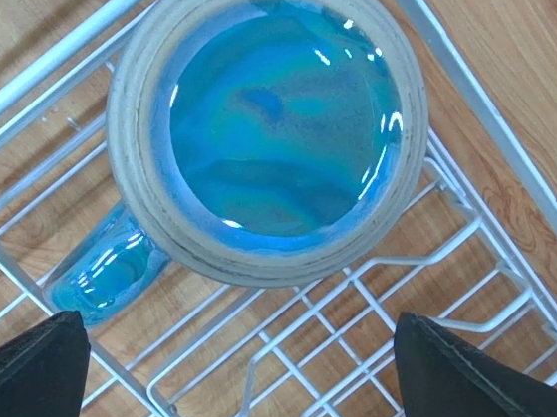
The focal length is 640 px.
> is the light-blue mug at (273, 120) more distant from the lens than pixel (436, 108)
Nope.
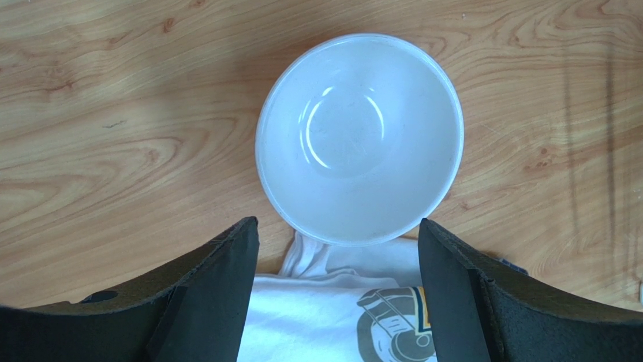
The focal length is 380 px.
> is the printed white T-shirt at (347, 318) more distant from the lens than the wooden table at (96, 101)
Yep.
